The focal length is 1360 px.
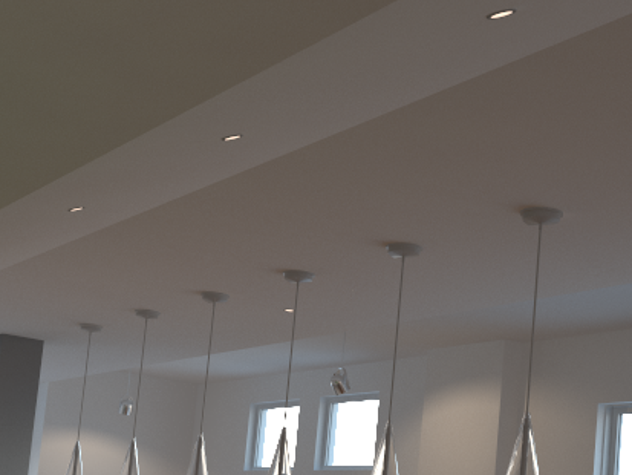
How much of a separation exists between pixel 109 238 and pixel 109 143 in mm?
2156

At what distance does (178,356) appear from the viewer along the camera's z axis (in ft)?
27.2

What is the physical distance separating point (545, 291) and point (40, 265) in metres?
2.16

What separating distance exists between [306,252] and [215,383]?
571cm

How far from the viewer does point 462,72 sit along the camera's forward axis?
3.24m

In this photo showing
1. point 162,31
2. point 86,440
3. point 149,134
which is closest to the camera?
point 162,31

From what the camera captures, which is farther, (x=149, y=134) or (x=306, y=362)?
(x=306, y=362)

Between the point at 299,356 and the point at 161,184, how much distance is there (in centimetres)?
500

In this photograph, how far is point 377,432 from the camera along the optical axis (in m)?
8.82

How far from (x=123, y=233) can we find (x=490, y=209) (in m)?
1.49

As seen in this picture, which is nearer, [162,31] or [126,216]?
[162,31]

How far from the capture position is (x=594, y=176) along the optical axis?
13.3ft

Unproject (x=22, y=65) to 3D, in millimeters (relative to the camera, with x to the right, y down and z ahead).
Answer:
(-589, -347, 2720)

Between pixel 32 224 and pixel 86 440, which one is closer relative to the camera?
pixel 32 224

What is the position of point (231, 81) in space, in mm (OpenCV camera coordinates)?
(-169, -307, 2734)

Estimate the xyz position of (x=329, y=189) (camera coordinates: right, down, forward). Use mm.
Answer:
(40, -151, 4388)

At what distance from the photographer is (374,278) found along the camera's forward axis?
5.63m

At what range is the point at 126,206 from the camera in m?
4.55

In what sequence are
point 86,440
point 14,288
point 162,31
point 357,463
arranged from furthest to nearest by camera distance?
point 86,440
point 357,463
point 14,288
point 162,31

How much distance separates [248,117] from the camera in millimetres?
3199

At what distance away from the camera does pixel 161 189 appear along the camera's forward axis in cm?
427

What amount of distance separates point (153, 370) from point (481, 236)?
19.5ft

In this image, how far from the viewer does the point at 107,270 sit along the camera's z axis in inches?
233
